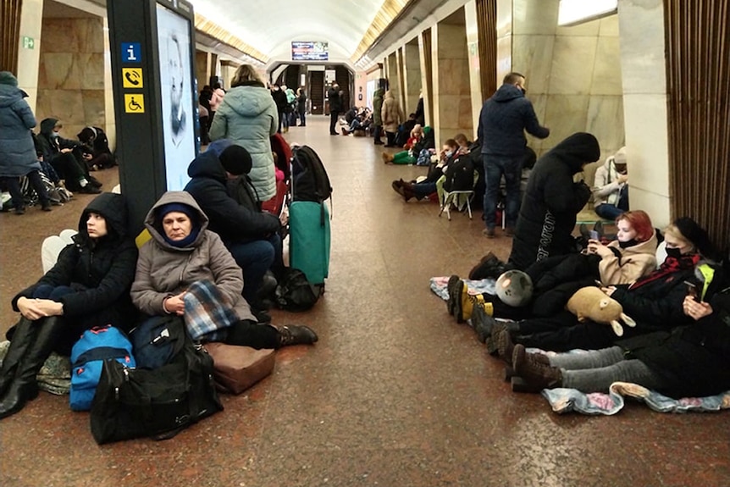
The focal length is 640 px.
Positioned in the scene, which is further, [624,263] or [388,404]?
[624,263]

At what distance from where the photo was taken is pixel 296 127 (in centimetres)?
2850

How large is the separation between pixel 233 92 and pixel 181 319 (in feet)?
8.60

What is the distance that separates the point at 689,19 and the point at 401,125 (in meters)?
13.6

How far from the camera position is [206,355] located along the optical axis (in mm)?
3277

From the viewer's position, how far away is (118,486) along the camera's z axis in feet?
8.71

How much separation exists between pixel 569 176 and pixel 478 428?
7.55 feet

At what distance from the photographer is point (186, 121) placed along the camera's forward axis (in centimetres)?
466

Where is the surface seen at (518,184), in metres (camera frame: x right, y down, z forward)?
(1.69, -0.65, 7.07)

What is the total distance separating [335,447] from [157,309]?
129 cm

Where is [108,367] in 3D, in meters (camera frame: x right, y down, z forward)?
(-1.19, 0.57, 2.97)

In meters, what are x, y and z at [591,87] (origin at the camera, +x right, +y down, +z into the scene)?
(2.92, -2.01, 8.27)

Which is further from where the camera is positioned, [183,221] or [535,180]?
[535,180]

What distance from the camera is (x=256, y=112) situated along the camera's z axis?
5.44 metres

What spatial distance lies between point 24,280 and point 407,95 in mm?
15075

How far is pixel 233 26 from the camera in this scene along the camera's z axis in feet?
85.7

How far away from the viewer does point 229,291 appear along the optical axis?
368 cm

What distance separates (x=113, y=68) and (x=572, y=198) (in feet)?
10.4

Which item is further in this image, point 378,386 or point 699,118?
point 699,118

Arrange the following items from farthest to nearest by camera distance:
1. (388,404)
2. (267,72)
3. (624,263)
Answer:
1. (267,72)
2. (624,263)
3. (388,404)

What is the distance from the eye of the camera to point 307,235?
16.3 ft

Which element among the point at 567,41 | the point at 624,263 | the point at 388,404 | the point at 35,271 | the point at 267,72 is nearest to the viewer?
the point at 388,404

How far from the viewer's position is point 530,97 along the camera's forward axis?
821 cm
